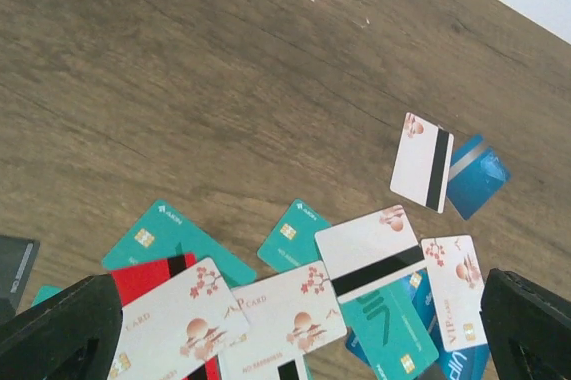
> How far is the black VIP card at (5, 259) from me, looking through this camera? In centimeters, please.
22.5 cm
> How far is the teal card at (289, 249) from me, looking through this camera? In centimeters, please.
28.4 cm
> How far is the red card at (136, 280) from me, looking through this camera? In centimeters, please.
24.3 cm
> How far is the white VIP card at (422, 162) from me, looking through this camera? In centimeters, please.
35.7 cm
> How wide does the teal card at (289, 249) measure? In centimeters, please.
4.0 cm
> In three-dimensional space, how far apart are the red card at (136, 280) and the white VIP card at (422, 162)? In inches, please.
9.9 in
